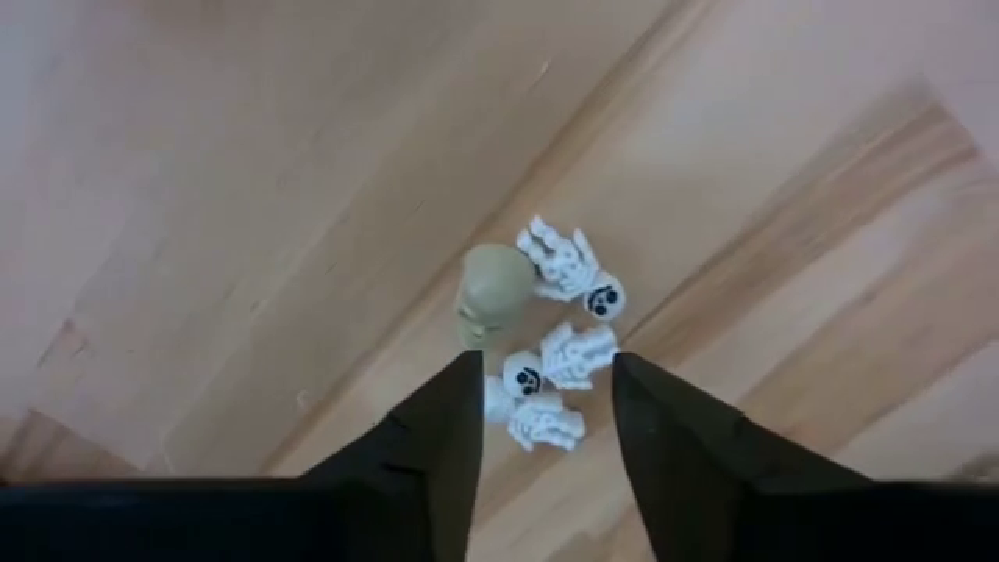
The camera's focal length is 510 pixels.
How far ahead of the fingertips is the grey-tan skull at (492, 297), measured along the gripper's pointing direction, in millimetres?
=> The forward offset of the grey-tan skull at (492, 297) from the gripper's fingertips along the gripper's pointing direction is 21 mm.
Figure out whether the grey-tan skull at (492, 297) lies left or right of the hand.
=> From the hand's current position, the grey-tan skull at (492, 297) is to the left.
